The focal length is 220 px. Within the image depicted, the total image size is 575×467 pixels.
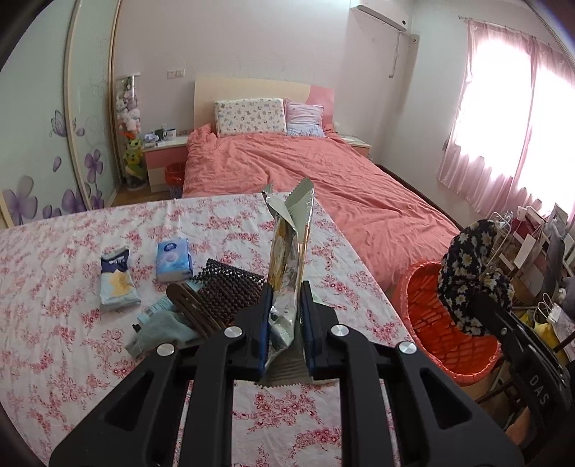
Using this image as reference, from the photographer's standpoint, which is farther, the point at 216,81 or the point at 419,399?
the point at 216,81

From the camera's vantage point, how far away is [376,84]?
2250 millimetres

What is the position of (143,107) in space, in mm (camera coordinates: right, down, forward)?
(-1413, -1262, 1583)

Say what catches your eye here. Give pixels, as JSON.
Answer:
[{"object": "pink floral tablecloth", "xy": [72, 341]}, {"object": "tall silver-and-yellow foil snack wrapper", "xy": [289, 251]}]

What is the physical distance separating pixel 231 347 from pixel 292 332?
0.031 metres

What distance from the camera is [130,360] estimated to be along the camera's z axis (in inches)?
7.16

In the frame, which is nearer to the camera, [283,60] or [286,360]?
[286,360]

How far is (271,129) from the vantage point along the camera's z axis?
75.89 inches

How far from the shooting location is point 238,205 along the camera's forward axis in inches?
18.26

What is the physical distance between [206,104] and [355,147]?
168.0cm

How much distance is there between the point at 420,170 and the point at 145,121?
10.781 feet

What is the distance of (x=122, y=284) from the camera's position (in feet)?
0.797

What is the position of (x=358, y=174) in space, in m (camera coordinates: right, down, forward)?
(0.498, -0.418, 1.450)

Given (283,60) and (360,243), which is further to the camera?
(283,60)

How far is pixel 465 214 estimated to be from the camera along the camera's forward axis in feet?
6.329

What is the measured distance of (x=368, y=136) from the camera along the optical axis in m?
2.743

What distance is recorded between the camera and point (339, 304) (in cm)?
29.8

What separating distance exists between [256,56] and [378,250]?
7.068 ft
